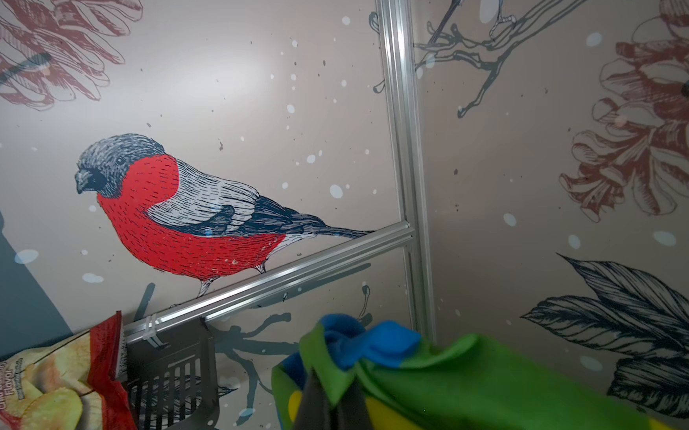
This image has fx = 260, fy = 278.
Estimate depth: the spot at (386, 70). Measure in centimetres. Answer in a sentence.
The spot at (386, 70) appears at a camera distance of 44.7 centimetres.

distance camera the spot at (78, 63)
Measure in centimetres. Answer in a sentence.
The distance from the camera to the spot at (78, 63) is 31.2 centimetres.

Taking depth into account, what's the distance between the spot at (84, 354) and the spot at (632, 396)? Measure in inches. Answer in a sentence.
Measured point to point, the spot at (84, 354) and the spot at (632, 396) are 23.1 inches apart.

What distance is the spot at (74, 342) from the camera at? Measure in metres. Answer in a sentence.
Relative to the camera, the spot at (74, 342) sits at a depth of 0.299 metres.

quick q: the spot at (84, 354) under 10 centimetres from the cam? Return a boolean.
false

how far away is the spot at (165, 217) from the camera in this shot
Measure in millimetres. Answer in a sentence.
The spot at (165, 217) has a depth from the camera of 388 millimetres.

